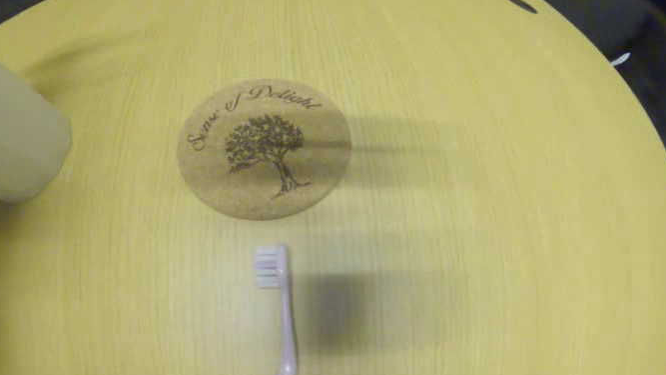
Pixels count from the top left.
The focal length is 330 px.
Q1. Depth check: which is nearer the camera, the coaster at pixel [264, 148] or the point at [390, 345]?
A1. Between the point at [390, 345] and the coaster at pixel [264, 148], the nearer to the camera turns out to be the point at [390, 345].

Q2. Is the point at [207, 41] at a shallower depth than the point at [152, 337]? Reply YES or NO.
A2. NO

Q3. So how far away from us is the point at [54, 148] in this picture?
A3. The distance between the lens and the point at [54, 148] is 0.148 m.

